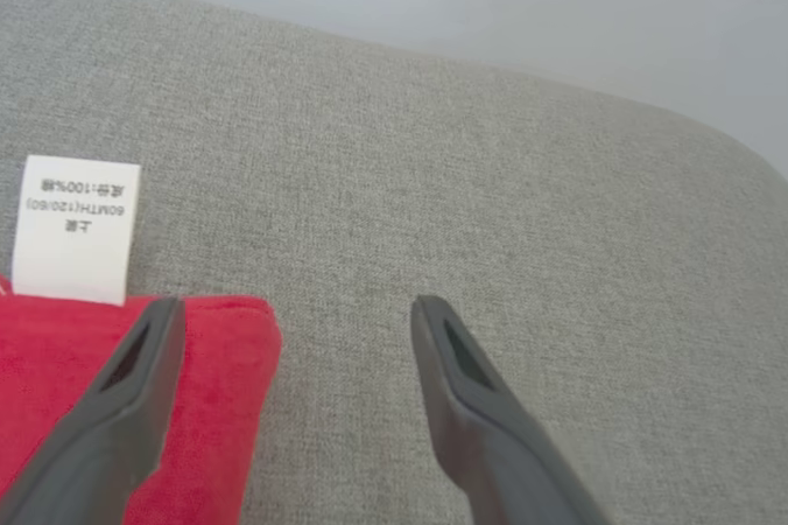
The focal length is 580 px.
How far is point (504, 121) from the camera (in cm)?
25.5
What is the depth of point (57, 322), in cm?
12.9
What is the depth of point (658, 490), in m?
0.15
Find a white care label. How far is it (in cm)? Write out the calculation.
Pixel: (75, 221)
Endpoints: (67, 298), (82, 160)
Size in pixels = √((82 − 67)² + (298 − 160)²) = 139 px
Real size ≈ 3.2 cm
Depth = focal length × real size ÷ size in pixels = 580 × 3.2 ÷ 139 = 13.4 cm
